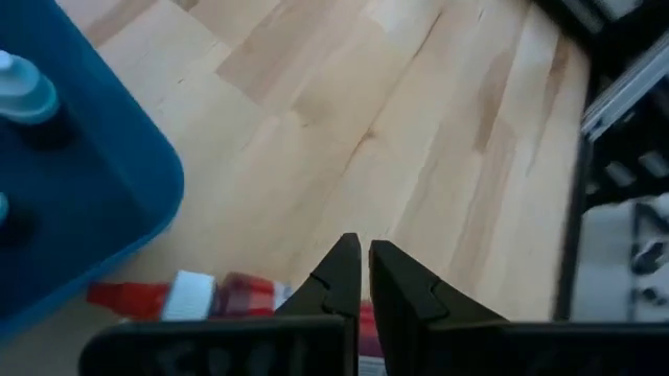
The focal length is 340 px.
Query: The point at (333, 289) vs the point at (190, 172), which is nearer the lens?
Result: point at (333, 289)
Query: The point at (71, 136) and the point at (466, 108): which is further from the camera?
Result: point at (466, 108)
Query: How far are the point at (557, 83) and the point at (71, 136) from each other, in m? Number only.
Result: 0.388
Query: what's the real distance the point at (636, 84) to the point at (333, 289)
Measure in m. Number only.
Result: 0.390
